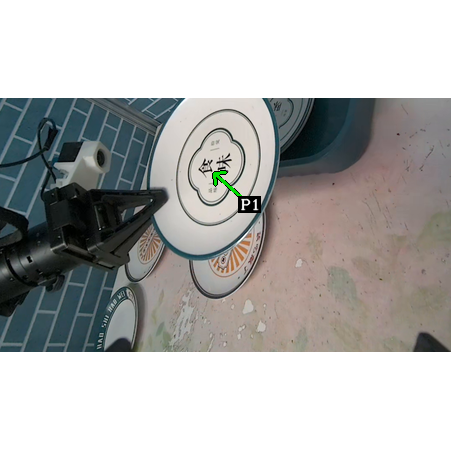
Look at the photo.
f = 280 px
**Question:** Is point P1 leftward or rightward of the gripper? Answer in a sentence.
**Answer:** I'd say left.

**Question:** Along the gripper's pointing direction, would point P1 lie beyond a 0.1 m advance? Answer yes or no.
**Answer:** yes

